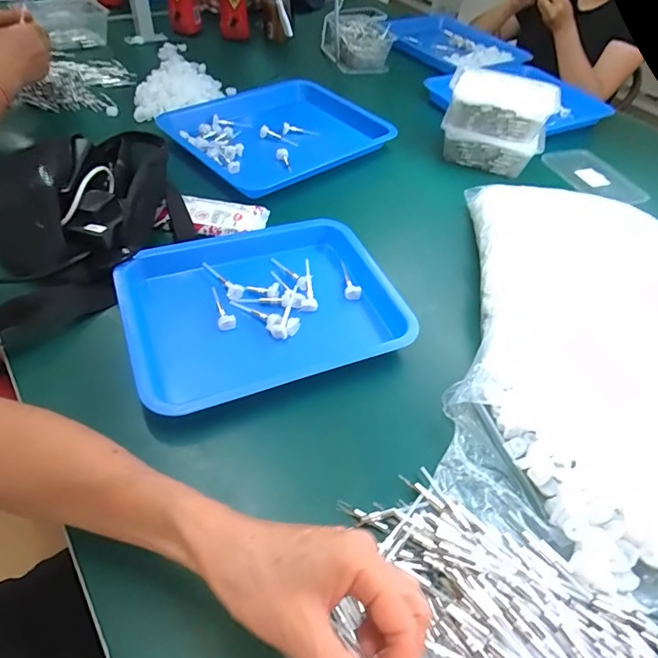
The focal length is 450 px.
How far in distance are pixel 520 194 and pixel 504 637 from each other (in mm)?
520

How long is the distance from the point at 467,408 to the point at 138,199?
44.4cm

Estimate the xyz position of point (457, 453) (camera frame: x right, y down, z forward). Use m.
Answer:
(0.117, 0.113, 0.410)

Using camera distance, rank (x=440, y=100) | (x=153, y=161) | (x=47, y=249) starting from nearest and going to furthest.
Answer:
(x=47, y=249), (x=153, y=161), (x=440, y=100)

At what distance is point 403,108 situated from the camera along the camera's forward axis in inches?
38.32

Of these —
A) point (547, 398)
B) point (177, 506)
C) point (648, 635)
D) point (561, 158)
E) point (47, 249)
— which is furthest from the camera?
point (561, 158)

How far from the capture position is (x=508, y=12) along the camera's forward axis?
1.422 m

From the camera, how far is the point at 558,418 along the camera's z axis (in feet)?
1.459

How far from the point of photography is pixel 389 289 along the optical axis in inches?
20.28

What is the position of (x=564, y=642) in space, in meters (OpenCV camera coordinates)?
(0.163, 0.216, 0.311)

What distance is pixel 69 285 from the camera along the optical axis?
49.2 centimetres

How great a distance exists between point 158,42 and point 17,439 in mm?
1010

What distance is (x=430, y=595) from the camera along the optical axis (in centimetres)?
32.2

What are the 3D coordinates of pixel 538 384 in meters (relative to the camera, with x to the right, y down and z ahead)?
(0.217, 0.057, 0.466)

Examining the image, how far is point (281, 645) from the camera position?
0.683ft

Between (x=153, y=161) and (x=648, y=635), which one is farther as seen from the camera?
(x=153, y=161)

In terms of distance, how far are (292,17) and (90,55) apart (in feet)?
1.714

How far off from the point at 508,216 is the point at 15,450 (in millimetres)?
573

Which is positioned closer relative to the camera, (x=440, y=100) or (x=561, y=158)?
(x=561, y=158)

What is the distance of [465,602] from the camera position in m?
0.314

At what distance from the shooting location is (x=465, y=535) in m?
0.360

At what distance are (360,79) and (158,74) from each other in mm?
431

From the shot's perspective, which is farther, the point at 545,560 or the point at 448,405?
the point at 448,405
